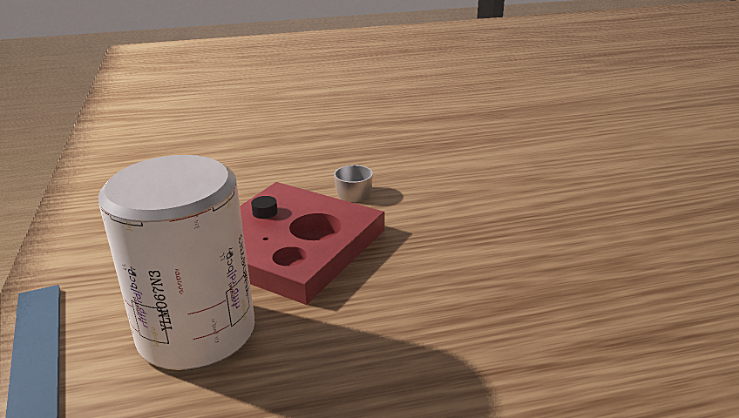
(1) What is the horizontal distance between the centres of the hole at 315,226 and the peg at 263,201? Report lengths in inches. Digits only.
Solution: 2
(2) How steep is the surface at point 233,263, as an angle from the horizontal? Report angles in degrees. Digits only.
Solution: 90
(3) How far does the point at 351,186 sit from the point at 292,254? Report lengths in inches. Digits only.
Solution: 4
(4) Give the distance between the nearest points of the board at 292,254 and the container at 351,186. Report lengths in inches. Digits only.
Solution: 1
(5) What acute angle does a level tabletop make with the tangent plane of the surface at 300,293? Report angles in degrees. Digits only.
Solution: 90
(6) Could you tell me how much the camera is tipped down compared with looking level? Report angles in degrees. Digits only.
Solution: 30
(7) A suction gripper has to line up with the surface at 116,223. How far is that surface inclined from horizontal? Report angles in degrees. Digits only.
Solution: 90
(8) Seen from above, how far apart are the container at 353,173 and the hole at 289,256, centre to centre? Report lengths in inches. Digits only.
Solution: 5
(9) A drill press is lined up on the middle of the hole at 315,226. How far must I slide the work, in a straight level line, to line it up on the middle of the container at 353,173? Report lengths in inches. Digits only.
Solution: 3
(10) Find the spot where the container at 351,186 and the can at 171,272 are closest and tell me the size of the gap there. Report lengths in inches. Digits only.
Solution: 6
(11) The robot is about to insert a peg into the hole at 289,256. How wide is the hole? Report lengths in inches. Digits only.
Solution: 1
